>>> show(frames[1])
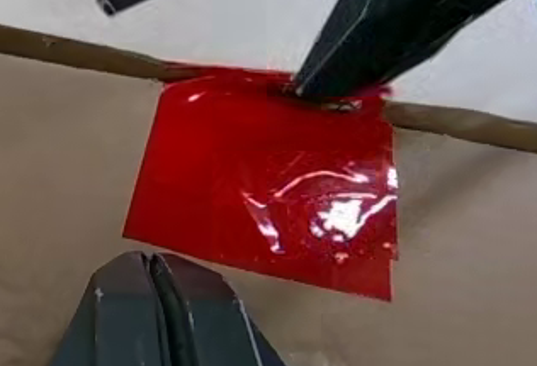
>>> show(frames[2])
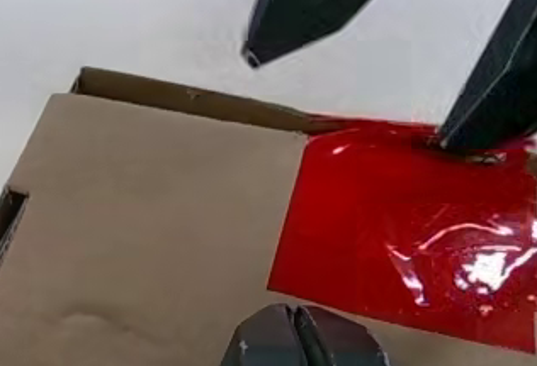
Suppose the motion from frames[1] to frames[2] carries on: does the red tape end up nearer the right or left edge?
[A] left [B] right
B

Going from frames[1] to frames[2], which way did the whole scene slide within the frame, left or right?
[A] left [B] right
B

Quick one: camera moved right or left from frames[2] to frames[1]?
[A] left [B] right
B

